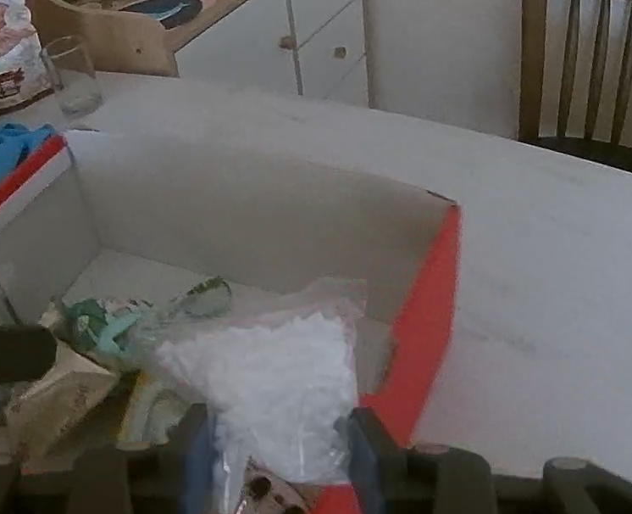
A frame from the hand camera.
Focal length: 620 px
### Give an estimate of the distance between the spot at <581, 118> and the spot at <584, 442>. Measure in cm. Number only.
88.9

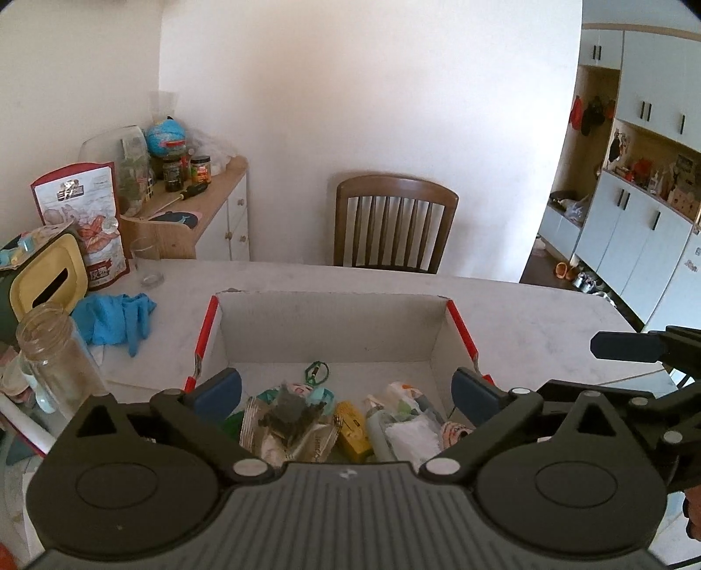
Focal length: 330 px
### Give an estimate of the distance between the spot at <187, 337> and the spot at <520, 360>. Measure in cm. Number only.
50.3

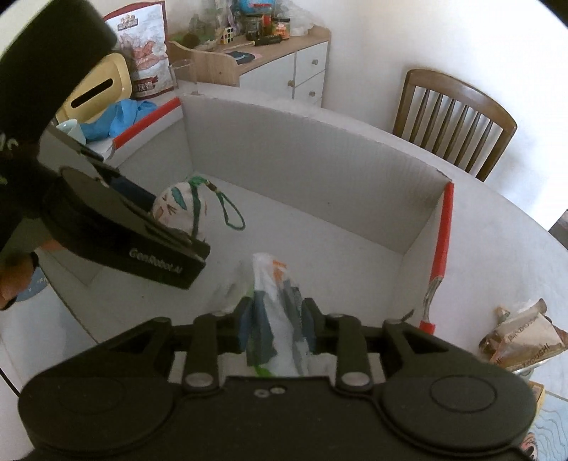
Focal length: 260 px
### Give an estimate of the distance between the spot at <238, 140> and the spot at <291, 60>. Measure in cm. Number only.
59.0

